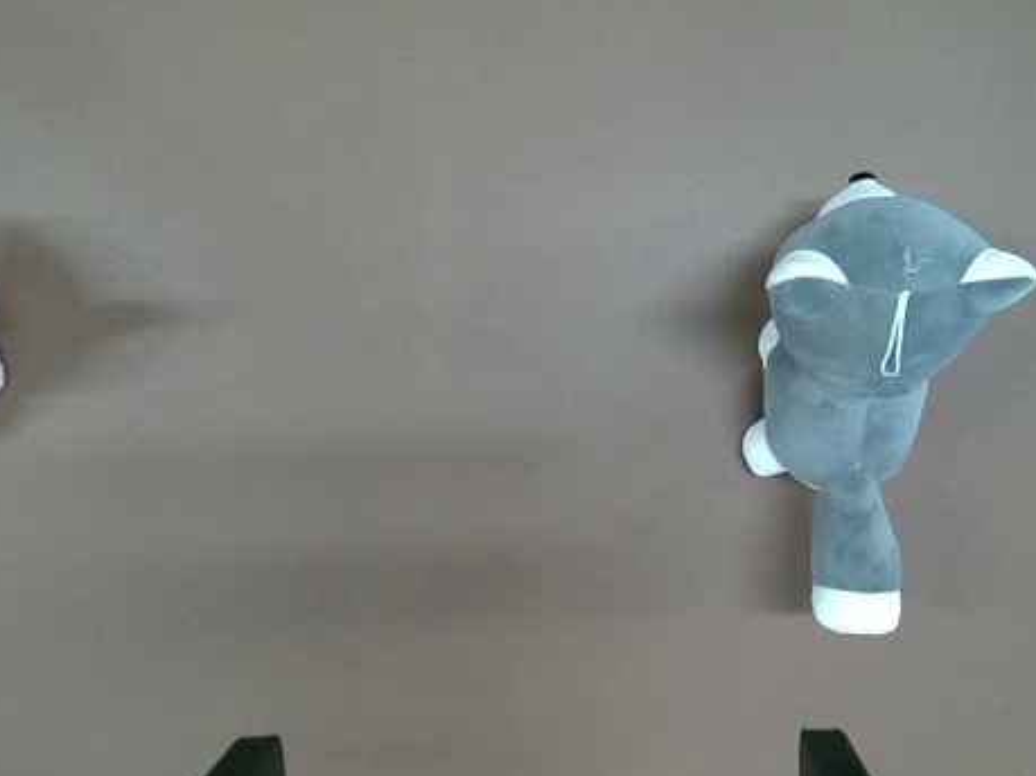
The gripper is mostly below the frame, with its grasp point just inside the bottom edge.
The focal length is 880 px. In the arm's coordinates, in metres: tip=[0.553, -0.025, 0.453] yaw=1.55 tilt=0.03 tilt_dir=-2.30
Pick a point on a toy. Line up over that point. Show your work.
Toy: at (883, 285)
Going straight down, the gripper lands at: (594, 452)
Error right in the picture: about 0.154 m
Error up in the picture: about 0.103 m
Picture right, in the arm's axes = (cos(yaw), sin(yaw)) = (cos(1.55), sin(1.55)) = (0.021, 1.000)
Picture up, in the arm's axes = (-sin(yaw), cos(yaw)) = (-1.000, 0.021)
Move = error right * picture right + error up * picture up = 0.154 * (0.021, 1.000) + 0.103 * (-1.000, 0.021) = (-0.100, 0.156) m
Target = tip + move = (0.553, -0.025) + (-0.100, 0.156) = (0.453, 0.131) m
Distance to move = sqrt((-0.100)^2 + 0.156^2) = 0.185 m
Already lined up (within 0.02 m)? 0.185 >= 0.02, so no
